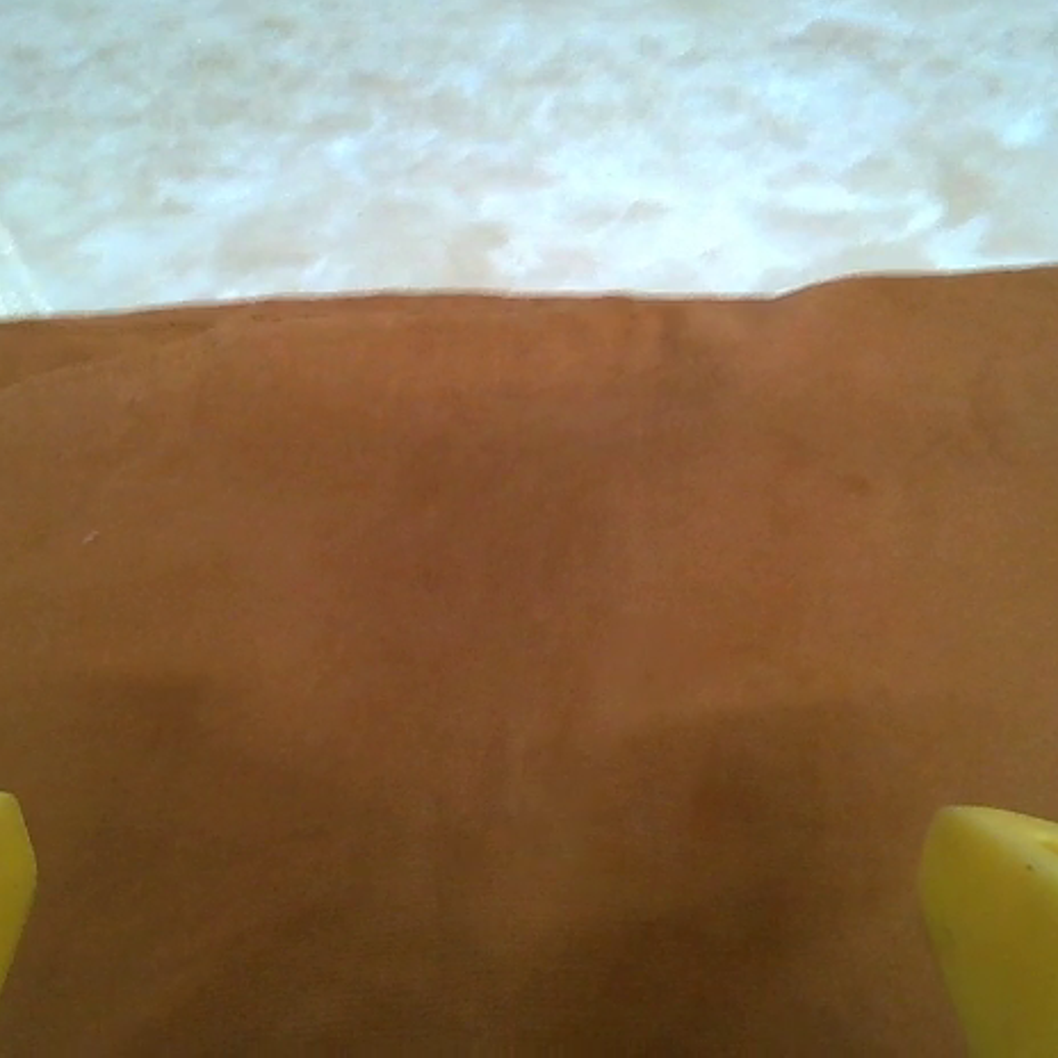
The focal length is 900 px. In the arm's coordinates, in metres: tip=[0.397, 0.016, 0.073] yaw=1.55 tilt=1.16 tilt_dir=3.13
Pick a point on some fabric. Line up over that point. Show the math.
Fabric: pixel (454, 676)
Where the gripper would land: (480, 968)
Gap right in the picture ≈ -0.004 m
Gap up in the picture ≈ 0.048 m
Picture right, in the arm's axes = (cos(yaw), sin(yaw)) = (cos(1.55), sin(1.55)) = (0.021, 1.000)
Picture up, in the arm's axes = (-sin(yaw), cos(yaw)) = (-1.000, 0.021)
Move = gap right × picture right + gap up × picture up = -0.004 × (0.021, 1.000) + 0.048 × (-1.000, 0.021) = (-0.048, -0.003) m
Target = tip + move = (0.397, 0.016) + (-0.048, -0.003) = (0.349, 0.013) m
Length of the move = √((-0.048)² + (-0.003)²) = 0.048 m
Already lined up (within 0.02 m)? 0.048 ≥ 0.02, so no
